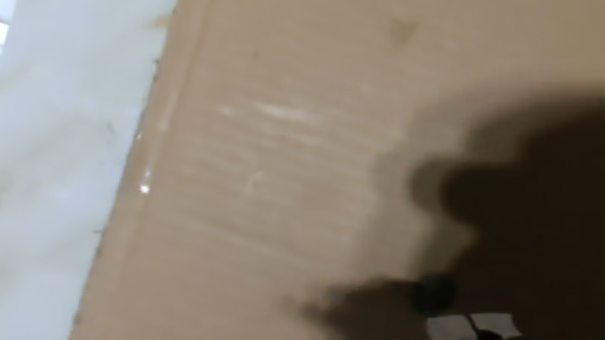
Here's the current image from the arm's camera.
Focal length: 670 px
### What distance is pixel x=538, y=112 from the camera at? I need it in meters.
0.314 meters or so.

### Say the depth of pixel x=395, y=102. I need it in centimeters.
Roughly 31.8 centimeters.

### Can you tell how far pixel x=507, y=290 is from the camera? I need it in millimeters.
It's about 316 millimeters away.

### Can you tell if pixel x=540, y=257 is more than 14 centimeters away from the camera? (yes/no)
Yes.

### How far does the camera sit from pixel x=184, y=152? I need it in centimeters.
Maybe 32.4 centimeters.

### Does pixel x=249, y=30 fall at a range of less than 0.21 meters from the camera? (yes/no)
No.

